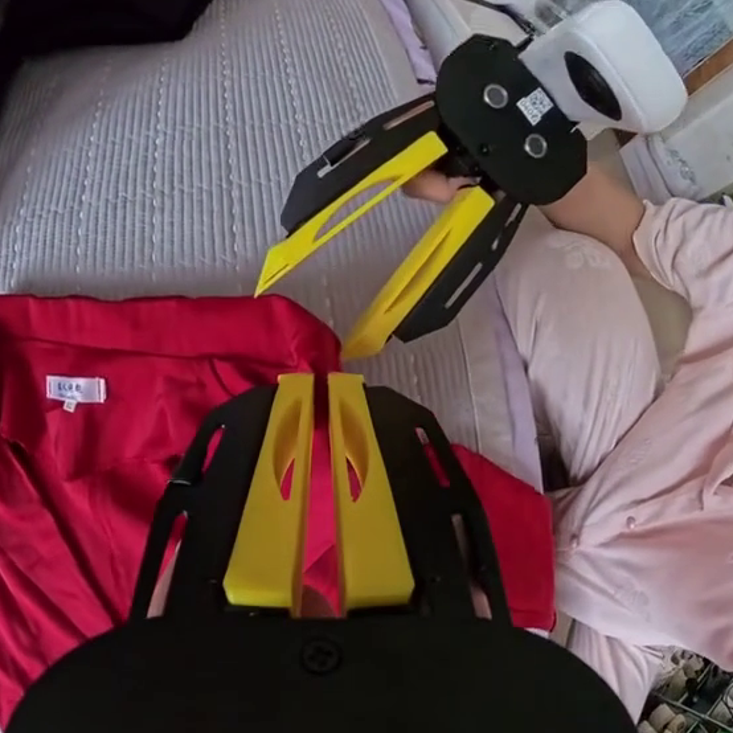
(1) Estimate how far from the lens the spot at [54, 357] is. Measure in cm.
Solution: 21.5cm or so.
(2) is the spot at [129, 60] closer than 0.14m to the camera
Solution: no
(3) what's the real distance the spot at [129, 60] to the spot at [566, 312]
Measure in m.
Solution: I get 0.529m.
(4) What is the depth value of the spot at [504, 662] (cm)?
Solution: I'd say 4.5cm.
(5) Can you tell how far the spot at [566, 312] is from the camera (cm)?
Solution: Roughly 29.8cm from the viewpoint.
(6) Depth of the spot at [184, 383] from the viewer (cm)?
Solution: 22.9cm from the camera.
